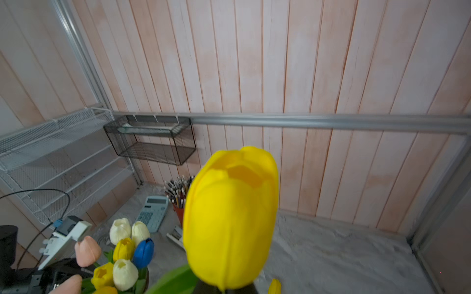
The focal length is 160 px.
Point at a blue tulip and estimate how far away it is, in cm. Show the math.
Location: (144, 250)
Endpoints: (135, 250), (152, 256)
Size in pixels = √((152 − 135)² + (256 − 250)²) = 18 px
Actual size ≈ 3.2 cm
Depth = focal length × actual size ÷ size in pixels = 160 × 3.2 ÷ 18 = 28.4 cm
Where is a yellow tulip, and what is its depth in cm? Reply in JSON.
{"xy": [125, 248], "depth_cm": 29.0}
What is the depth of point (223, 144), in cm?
65.8
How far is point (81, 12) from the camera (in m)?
0.606
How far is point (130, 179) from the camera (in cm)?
90.8
